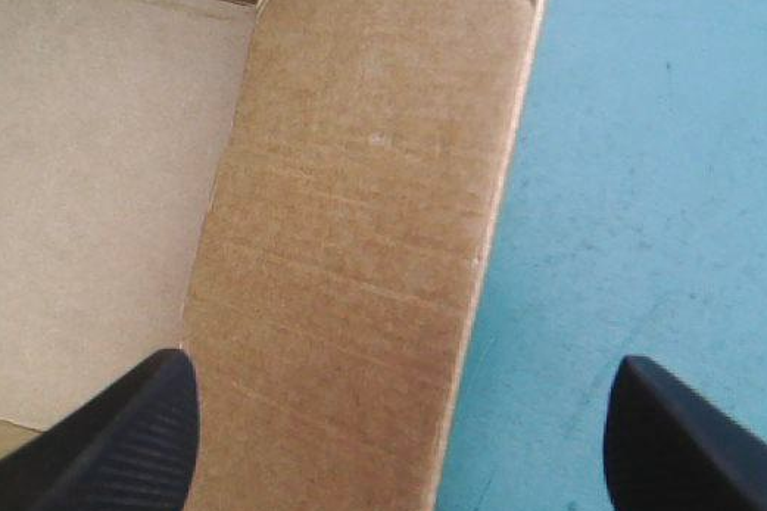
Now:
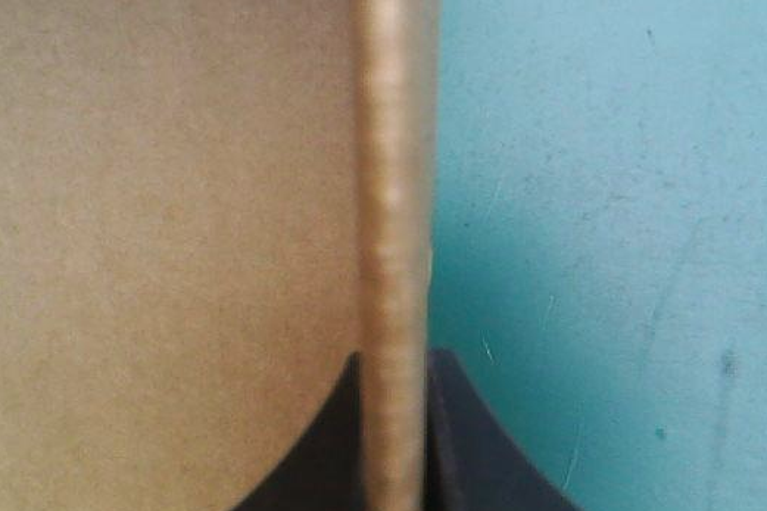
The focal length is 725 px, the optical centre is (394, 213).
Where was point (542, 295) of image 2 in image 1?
[482, 335]
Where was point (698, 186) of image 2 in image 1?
[674, 254]
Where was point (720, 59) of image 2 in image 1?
[734, 119]
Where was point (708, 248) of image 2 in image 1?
[667, 324]
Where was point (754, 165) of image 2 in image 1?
[736, 246]
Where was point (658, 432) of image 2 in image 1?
[569, 505]
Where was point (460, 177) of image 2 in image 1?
hidden
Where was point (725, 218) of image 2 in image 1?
[692, 296]
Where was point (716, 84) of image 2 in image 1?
[722, 146]
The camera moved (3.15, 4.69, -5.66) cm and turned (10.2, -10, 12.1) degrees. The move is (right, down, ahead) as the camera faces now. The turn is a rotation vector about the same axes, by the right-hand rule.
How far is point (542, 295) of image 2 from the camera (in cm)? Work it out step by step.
In image 1: (482, 335)
Lens distortion: small
With the camera's turn undone = (482, 335) rotated by (-10.2, 10, -12.1) degrees = (662, 443)
Shift in y = 443 - 295 = 148 px
Pixels from centre = 443 - 213 = 230 px
Depth = (focal length * move down - pixels from centre * move ahead) / shift = (725 * 4.69 - 230 * (-5.66)) / 148 = (3400.25 - (-1301.8)) / 148 = 4702.05 / 148 = 31.8 cm
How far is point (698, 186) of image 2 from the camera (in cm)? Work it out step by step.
In image 1: (674, 254)
Lens distortion: small
With the camera's turn undone = (674, 254) rotated by (-10.2, 10, -12.1) degrees = (856, 314)
Shift in x = 856 - 698 = 158 px
Pixels from centre = 856 - 394 = 462 px
Depth = (focal length * move right - pixels from centre * move ahead) / shift = (725 * 3.15 - 462 * (-5.66)) / 158 = (2283.75 - (-2614.92)) / 158 = 4898.67 / 158 = 31.0 cm
